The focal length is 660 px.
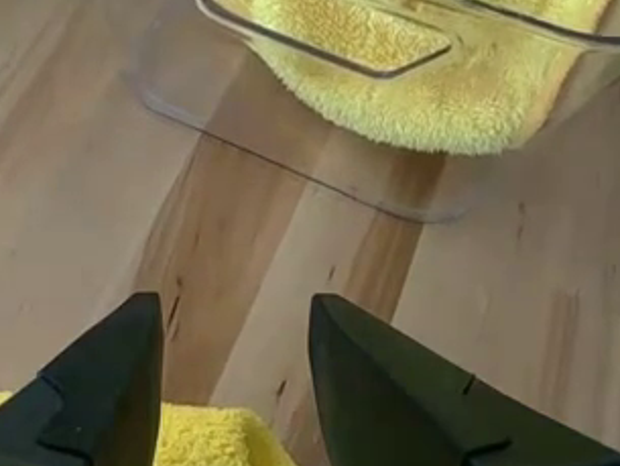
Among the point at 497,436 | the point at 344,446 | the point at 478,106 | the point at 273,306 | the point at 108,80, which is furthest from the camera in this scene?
the point at 108,80

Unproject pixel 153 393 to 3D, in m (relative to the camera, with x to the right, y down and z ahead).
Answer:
(-0.022, 0.022, 0.090)

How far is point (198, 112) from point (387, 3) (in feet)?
0.35

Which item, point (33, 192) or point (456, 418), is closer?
point (456, 418)

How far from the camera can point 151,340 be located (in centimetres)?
8.6

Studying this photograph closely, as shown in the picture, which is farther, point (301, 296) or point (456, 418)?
point (301, 296)

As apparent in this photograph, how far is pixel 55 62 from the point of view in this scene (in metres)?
0.25

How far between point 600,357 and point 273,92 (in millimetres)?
143

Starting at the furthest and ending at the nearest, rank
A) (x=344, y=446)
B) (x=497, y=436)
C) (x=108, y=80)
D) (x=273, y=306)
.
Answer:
(x=108, y=80), (x=273, y=306), (x=344, y=446), (x=497, y=436)

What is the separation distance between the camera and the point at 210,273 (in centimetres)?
21.9

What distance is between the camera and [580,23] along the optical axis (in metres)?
0.21

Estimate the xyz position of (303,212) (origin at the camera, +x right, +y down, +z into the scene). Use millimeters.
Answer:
(-3, -7, 236)

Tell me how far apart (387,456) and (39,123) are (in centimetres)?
20.1

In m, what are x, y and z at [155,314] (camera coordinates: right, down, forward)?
(-0.022, 0.012, 0.093)

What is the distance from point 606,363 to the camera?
9.05 inches

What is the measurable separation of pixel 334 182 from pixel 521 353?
8.2 centimetres

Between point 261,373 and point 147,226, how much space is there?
63 millimetres

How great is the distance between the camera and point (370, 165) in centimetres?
24.9

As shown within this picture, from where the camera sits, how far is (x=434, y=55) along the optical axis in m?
0.17

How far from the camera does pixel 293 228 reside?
0.762ft

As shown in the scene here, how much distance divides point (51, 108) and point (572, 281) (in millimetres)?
195

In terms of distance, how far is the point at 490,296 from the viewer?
0.23 m

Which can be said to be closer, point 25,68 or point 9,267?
point 9,267
